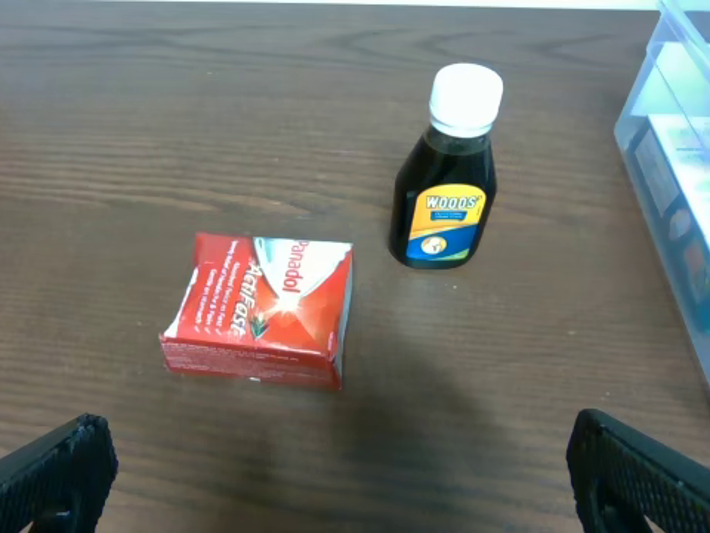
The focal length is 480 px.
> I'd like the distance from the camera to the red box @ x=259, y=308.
Approx. 22.2 centimetres
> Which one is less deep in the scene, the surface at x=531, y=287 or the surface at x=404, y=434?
The surface at x=404, y=434
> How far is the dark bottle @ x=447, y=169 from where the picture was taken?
Approx. 23.2 centimetres
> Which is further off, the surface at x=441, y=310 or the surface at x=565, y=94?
The surface at x=565, y=94
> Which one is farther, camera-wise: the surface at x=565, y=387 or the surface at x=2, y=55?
The surface at x=2, y=55
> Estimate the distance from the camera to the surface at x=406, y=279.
Approx. 28.1 centimetres
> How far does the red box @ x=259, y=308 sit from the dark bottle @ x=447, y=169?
Approx. 11.1 centimetres
